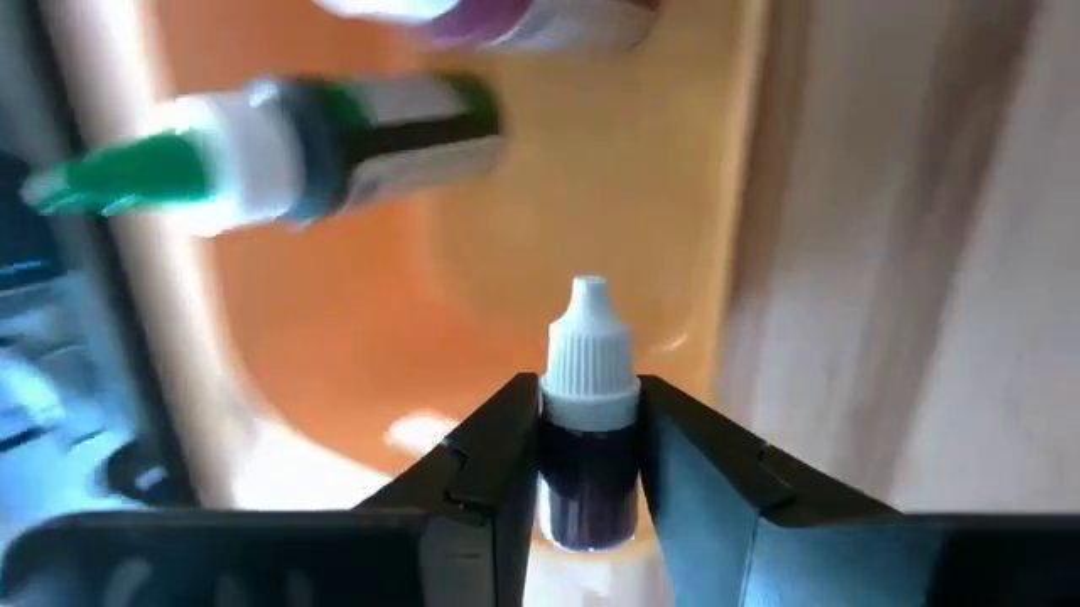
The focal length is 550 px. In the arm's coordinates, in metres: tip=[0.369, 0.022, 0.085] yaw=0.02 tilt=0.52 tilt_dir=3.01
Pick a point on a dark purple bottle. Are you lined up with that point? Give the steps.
Dark purple bottle: at (589, 481)
Spot straight below the gripper: (593, 403)
Error right in the picture ≈ 0.008 m
Error up in the picture ≈ -0.005 m
Picture right, in the arm's axes = (cos(yaw), sin(yaw)) = (cos(0.02), sin(0.02)) = (1.000, 0.020)
Picture up, in the arm's axes = (-sin(yaw), cos(yaw)) = (-0.020, 1.000)
Move = error right * picture right + error up * picture up = 0.008 * (1.000, 0.020) + (-0.005) * (-0.020, 1.000) = (0.008, -0.005) m
Goal = tip + move = (0.369, 0.022) + (0.008, -0.005) = (0.377, 0.017) m
Distance to move = sqrt(0.008^2 + (-0.005)^2) = 0.009 m
Lined up (within 0.02 m)? 0.009 < 0.02, so yes
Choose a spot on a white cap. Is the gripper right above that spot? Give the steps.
White cap: at (591, 358)
Spot straight below the gripper: (593, 403)
Error right in the picture ≈ 0.007 m
Error up in the picture ≈ 0.017 m
Picture right, in the arm's axes = (cos(yaw), sin(yaw)) = (cos(0.02), sin(0.02)) = (1.000, 0.020)
Picture up, in the arm's axes = (-sin(yaw), cos(yaw)) = (-0.020, 1.000)
Move = error right * picture right + error up * picture up = 0.007 * (1.000, 0.020) + 0.017 * (-0.020, 1.000) = (0.007, 0.017) m
Goal = tip + move = (0.369, 0.022) + (0.007, 0.017) = (0.376, 0.039) m
Distance to move = sqrt(0.007^2 + 0.017^2) = 0.018 m
Lined up (within 0.02 m)? 0.018 < 0.02, so yes
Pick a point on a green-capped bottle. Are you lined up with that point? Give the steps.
Green-capped bottle: at (287, 145)
Spot straight below the gripper: (593, 403)
Error right in the picture ≈ -0.065 m
Error up in the picture ≈ 0.050 m
Picture right, in the arm's axes = (cos(yaw), sin(yaw)) = (cos(0.02), sin(0.02)) = (1.000, 0.020)
Picture up, in the arm's axes = (-sin(yaw), cos(yaw)) = (-0.020, 1.000)
Move = error right * picture right + error up * picture up = -0.065 * (1.000, 0.020) + 0.050 * (-0.020, 1.000) = (-0.066, 0.049) m
Goal = tip + move = (0.369, 0.022) + (-0.066, 0.049) = (0.303, 0.071) m
Distance to move = sqrt((-0.066)^2 + 0.049^2) = 0.082 m
Lined up (within 0.02 m)? 0.082 >= 0.02, so no
